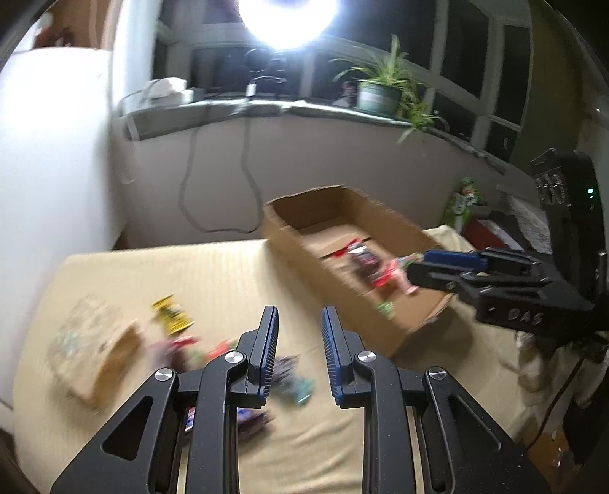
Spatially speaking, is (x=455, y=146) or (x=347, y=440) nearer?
(x=347, y=440)

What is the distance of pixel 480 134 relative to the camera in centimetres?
140.8

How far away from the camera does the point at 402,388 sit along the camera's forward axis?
0.064m

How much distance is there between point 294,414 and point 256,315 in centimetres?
11.8

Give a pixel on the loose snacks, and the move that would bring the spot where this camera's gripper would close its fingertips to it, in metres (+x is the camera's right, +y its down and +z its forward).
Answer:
(190, 346), offset (-0.104, 0.054, 0.061)

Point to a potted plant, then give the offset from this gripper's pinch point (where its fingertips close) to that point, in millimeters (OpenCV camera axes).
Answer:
(381, 91), offset (243, -521, 422)

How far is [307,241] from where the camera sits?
0.363 meters

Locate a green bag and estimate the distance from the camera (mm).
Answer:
(463, 205), 757 mm

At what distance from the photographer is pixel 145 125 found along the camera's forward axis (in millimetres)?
426

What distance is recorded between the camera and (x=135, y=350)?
0.186 meters

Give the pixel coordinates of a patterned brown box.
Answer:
(91, 350)

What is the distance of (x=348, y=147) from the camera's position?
606 mm

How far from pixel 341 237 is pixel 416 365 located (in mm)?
231

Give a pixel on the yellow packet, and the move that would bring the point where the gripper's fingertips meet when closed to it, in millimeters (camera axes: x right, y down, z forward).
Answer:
(171, 314), offset (-143, 34, 96)

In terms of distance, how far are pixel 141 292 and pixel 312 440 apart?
258 mm

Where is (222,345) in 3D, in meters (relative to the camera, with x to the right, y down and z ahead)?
(-0.076, 0.091, 0.206)

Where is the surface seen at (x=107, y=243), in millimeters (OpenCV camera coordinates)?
(-497, -24, 452)

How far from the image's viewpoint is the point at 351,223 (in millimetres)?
415

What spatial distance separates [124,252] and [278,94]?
601 mm

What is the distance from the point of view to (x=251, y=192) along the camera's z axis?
2.054 ft

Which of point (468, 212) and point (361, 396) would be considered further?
point (468, 212)

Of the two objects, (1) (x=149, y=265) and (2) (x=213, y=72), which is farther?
(2) (x=213, y=72)
